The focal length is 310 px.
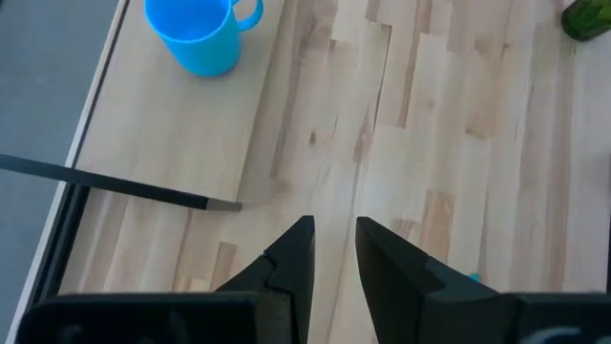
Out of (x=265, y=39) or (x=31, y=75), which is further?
(x=31, y=75)

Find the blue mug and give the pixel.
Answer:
(196, 34)

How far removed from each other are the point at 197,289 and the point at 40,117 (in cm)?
137.3

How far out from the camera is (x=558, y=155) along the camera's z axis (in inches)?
18.41

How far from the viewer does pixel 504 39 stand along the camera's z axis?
49.5 cm

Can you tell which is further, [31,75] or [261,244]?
[31,75]

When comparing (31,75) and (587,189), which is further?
(31,75)

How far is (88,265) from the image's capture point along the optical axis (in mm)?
406

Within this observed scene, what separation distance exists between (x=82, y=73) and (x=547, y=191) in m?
1.662

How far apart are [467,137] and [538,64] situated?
7.04 inches

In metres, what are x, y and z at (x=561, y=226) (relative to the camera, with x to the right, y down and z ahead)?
(0.374, 0.075, 0.451)

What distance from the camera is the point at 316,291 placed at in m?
0.418

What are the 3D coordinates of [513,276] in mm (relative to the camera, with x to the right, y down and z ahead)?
(292, 144, 436)

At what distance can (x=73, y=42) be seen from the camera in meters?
1.352

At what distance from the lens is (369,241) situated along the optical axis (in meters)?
0.086

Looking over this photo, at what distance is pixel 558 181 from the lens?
0.461 m

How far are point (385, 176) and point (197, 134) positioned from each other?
0.872 ft

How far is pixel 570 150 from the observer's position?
0.470m
